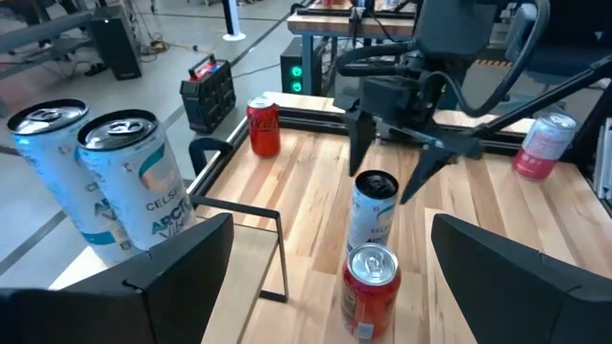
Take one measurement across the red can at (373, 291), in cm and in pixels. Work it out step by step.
Physical span ≈ 5.8 cm
Opposite edges: (342, 289), (397, 293)
Apparent span = √((397 - 342)² + (293 - 289)²) = 55 px
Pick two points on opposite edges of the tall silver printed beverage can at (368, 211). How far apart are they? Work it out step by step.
Physical span ≈ 4.8 cm
Opposite edges: (352, 209), (393, 214)
Apparent span = √((393 - 352)² + (214 - 209)²) = 41 px
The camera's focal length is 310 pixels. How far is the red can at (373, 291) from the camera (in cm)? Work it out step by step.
Depth = focal length · physical span / apparent span = 310 · 5.8 / 55 = 32.7 cm
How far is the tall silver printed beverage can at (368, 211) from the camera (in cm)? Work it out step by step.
Depth = focal length · physical span / apparent span = 310 · 4.8 / 41 = 36.3 cm
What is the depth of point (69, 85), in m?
3.090
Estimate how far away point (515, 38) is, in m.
2.176
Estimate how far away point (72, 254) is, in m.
1.520
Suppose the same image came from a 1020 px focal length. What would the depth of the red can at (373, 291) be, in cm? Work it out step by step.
Depth = focal length · physical span / apparent span = 1020 · 5.8 / 55 = 107.6 cm
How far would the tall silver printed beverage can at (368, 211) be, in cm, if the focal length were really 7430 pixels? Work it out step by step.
Depth = focal length · physical span / apparent span = 7430 · 4.8 / 41 = 869.9 cm
